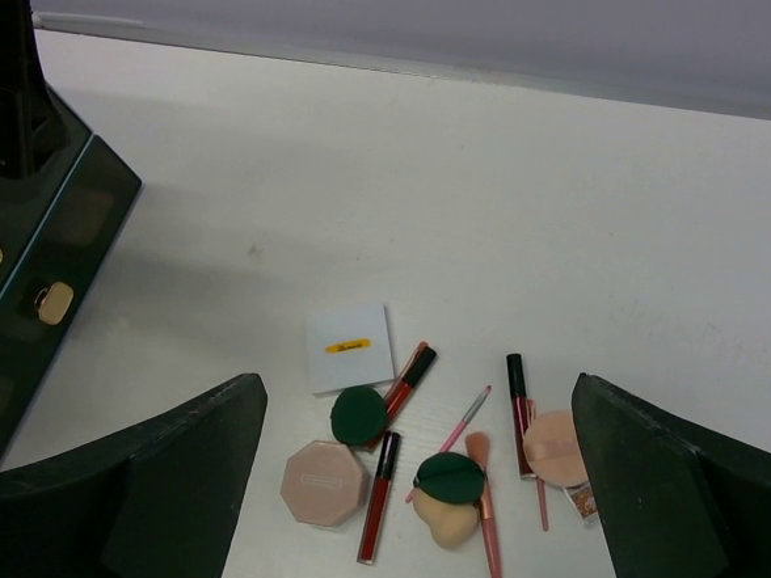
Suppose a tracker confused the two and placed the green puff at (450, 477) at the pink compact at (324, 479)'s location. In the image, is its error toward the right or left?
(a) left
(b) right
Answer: a
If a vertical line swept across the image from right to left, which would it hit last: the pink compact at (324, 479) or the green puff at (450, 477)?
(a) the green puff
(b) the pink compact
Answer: b
